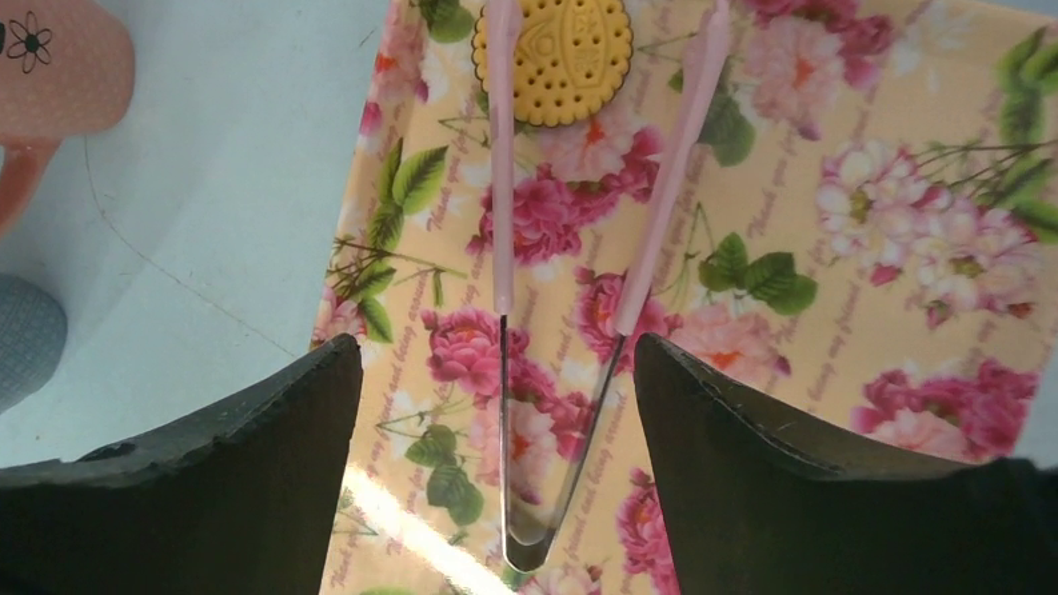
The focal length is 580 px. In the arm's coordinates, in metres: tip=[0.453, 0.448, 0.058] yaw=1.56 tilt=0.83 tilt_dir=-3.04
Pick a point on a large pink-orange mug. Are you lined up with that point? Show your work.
Large pink-orange mug: at (31, 54)
Where the gripper would land, going straight down: (510, 321)
Error right in the picture ≈ -0.126 m
Error up in the picture ≈ 0.079 m
Picture right, in the arm's axes = (cos(yaw), sin(yaw)) = (cos(1.56), sin(1.56)) = (0.011, 1.000)
Picture up, in the arm's axes = (-sin(yaw), cos(yaw)) = (-1.000, 0.011)
Move = error right × picture right + error up × picture up = -0.126 × (0.011, 1.000) + 0.079 × (-1.000, 0.011) = (-0.080, -0.125) m
Goal = tip + move = (0.453, 0.448) + (-0.080, -0.125) = (0.373, 0.323) m
Distance to move = √((-0.080)² + (-0.125)²) = 0.148 m
Lined up (within 0.02 m)? 0.148 ≥ 0.02, so no
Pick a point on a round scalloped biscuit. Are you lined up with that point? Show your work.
Round scalloped biscuit: at (577, 40)
Where the gripper would land, going straight down: (510, 321)
Error right in the picture ≈ 0.021 m
Error up in the picture ≈ 0.089 m
Picture right, in the arm's axes = (cos(yaw), sin(yaw)) = (cos(1.56), sin(1.56)) = (0.011, 1.000)
Picture up, in the arm's axes = (-sin(yaw), cos(yaw)) = (-1.000, 0.011)
Move = error right × picture right + error up × picture up = 0.021 × (0.011, 1.000) + 0.089 × (-1.000, 0.011) = (-0.089, 0.022) m
Goal = tip + move = (0.453, 0.448) + (-0.089, 0.022) = (0.364, 0.470) m
Distance to move = √((-0.089)² + 0.022²) = 0.092 m
Lined up (within 0.02 m)? 0.092 ≥ 0.02, so no
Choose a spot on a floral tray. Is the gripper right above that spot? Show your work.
Floral tray: at (859, 258)
Where the gripper would land, going straight down: (510, 321)
Error right in the picture ≈ 0.110 m
Error up in the picture ≈ 0.021 m
Picture right, in the arm's axes = (cos(yaw), sin(yaw)) = (cos(1.56), sin(1.56)) = (0.011, 1.000)
Picture up, in the arm's axes = (-sin(yaw), cos(yaw)) = (-1.000, 0.011)
Move = error right × picture right + error up × picture up = 0.110 × (0.011, 1.000) + 0.021 × (-1.000, 0.011) = (-0.020, 0.110) m
Goal = tip + move = (0.453, 0.448) + (-0.020, 0.110) = (0.433, 0.558) m
Distance to move = √((-0.020)² + 0.110²) = 0.112 m
Lined up (within 0.02 m)? 0.112 ≥ 0.02, so no
